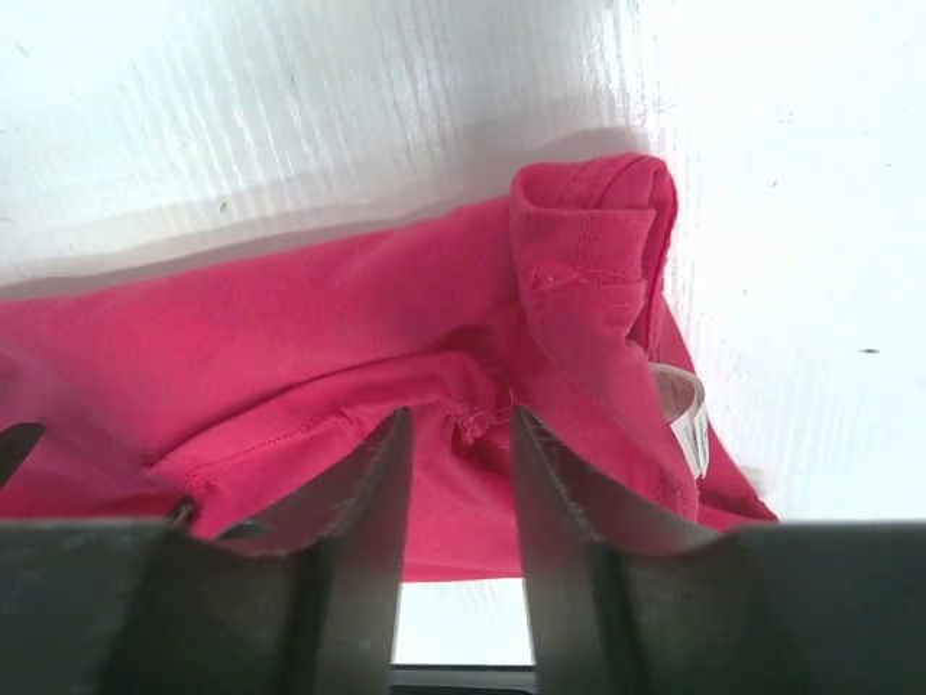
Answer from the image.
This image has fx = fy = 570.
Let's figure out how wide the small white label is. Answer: 1.0 cm
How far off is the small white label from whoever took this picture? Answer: 15.0 cm
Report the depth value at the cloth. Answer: 18.5 cm
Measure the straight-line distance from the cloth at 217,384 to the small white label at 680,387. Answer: 14.3 cm
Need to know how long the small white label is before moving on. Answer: 3.0 cm
